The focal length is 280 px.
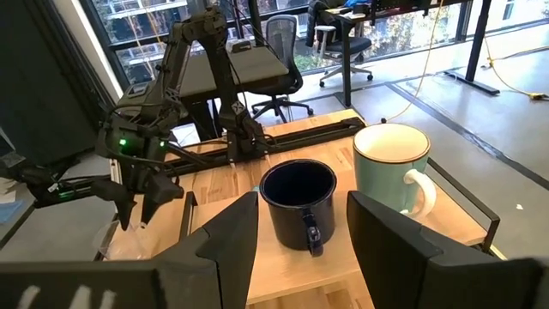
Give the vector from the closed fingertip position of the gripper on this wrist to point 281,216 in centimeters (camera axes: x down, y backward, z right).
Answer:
(5.9, -24.2, -0.7)

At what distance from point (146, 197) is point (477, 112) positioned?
10.195ft

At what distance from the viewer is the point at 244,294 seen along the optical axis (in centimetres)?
8.2

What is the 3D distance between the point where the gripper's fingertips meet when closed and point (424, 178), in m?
0.26

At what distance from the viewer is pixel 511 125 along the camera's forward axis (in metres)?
2.40

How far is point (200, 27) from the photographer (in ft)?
1.98

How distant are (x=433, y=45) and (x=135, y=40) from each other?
13.705ft

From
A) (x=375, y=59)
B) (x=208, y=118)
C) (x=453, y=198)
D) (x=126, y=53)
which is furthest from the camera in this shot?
(x=375, y=59)

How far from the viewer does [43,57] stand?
2.35 metres

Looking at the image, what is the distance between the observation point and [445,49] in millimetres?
4196

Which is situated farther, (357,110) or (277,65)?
(357,110)

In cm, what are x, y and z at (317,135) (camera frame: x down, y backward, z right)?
(-6.5, -91.8, 12.8)

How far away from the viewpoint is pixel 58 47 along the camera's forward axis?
62.7 cm

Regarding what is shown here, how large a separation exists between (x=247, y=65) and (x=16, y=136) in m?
2.56

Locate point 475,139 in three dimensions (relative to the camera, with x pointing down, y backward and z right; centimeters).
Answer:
(-13.0, -231.8, 165.7)

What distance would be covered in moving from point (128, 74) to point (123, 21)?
24.63 inches

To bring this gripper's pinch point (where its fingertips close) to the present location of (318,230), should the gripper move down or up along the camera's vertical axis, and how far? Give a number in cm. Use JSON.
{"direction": "down", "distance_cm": 7.6}

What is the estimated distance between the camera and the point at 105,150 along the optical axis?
0.51 metres

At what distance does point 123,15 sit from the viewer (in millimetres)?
3218

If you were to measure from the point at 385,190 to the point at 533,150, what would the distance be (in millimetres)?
2502

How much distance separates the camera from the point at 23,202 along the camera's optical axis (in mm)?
2427

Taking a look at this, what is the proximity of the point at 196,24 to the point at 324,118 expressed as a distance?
564 mm

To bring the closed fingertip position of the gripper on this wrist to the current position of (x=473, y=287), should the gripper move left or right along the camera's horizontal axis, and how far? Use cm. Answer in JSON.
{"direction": "right", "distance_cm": 2.2}

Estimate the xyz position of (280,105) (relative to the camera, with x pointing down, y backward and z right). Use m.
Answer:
(-0.573, -3.198, 0.022)

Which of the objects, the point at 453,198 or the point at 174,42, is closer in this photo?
the point at 453,198

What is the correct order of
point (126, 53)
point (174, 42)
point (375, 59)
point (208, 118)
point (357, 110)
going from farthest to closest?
point (375, 59) > point (126, 53) > point (357, 110) > point (208, 118) > point (174, 42)

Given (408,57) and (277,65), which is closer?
(277,65)
